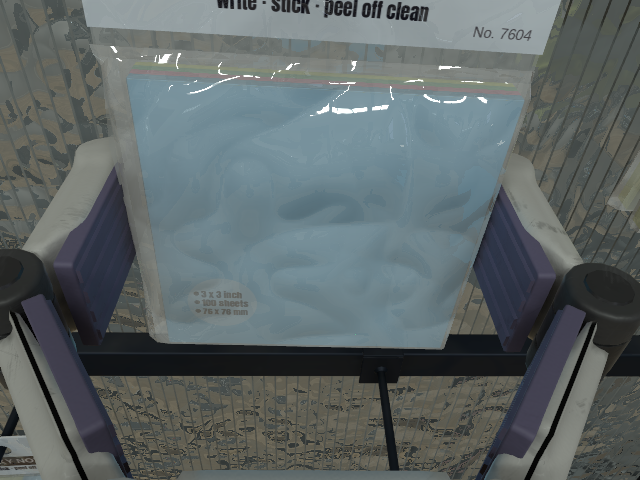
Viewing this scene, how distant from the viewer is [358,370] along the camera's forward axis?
29.9 centimetres

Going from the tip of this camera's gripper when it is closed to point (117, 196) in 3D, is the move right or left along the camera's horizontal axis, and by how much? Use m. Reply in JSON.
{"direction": "left", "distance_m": 0.041}

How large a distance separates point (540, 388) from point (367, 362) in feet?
0.698

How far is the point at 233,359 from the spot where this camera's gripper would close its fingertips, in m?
0.175

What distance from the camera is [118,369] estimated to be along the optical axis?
291mm

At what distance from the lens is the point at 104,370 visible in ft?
0.956

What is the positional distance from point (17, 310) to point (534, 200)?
10.4cm

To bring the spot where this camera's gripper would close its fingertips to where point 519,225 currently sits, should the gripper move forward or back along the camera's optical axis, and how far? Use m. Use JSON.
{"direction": "back", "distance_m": 0.024}

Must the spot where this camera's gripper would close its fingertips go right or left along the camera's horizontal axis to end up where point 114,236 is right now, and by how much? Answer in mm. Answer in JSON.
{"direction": "left", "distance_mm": 41}

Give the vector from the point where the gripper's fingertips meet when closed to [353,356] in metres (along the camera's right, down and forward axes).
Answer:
(0.021, 0.073, 0.154)

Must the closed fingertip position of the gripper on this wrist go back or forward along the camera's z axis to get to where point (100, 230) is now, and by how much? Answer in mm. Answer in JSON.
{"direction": "back", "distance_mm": 28}

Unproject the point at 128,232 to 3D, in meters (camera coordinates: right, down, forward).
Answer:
(-0.044, -0.002, 0.125)

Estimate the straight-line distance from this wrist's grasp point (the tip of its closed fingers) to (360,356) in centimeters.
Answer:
17.3

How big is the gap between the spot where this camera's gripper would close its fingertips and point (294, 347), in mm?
169

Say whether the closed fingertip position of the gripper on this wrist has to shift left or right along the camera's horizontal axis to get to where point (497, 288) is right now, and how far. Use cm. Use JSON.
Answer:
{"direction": "right", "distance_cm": 4.2}

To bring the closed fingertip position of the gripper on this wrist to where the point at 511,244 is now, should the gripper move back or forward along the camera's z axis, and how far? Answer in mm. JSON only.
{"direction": "back", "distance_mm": 24}

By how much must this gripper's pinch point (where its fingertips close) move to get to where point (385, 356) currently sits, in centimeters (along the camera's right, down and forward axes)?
(3.8, 7.3, 15.1)

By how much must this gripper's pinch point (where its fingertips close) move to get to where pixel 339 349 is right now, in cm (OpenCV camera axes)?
(1.4, 7.0, 15.5)

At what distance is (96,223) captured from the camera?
0.108 meters
